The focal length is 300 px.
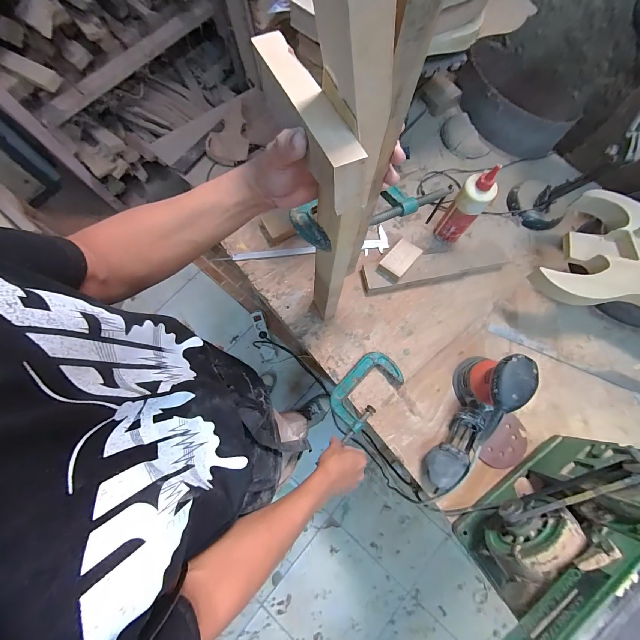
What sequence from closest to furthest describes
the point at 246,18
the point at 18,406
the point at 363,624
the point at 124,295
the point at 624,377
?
the point at 18,406
the point at 124,295
the point at 624,377
the point at 363,624
the point at 246,18

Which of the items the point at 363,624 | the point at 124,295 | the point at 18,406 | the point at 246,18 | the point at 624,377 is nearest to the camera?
the point at 18,406

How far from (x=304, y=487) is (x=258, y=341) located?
94.1 cm

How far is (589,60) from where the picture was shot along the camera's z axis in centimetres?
76.3

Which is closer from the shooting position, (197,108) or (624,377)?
(624,377)

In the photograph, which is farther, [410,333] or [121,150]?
[121,150]

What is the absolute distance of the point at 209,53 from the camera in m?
1.453

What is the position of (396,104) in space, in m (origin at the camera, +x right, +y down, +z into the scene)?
(0.061, -0.171, 0.239)

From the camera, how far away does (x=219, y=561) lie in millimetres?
353

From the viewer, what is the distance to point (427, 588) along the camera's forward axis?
44.43 inches

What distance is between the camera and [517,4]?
0.593 meters

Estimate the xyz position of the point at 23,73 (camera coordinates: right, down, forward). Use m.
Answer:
(-0.927, -0.769, 0.938)

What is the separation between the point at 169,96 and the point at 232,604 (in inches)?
70.56

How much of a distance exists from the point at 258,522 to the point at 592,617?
40.0cm

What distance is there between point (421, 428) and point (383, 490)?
0.788 metres

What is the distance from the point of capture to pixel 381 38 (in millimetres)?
166

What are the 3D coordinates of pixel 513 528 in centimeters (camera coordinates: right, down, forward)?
(31.3, 33.9, 48.7)

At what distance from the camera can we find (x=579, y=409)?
0.640 meters

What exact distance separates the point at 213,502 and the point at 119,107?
65.40 inches

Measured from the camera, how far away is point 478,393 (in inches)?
24.05

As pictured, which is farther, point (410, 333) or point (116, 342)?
point (410, 333)

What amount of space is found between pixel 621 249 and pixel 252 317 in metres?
1.244

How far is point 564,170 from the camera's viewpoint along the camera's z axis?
2.791 feet
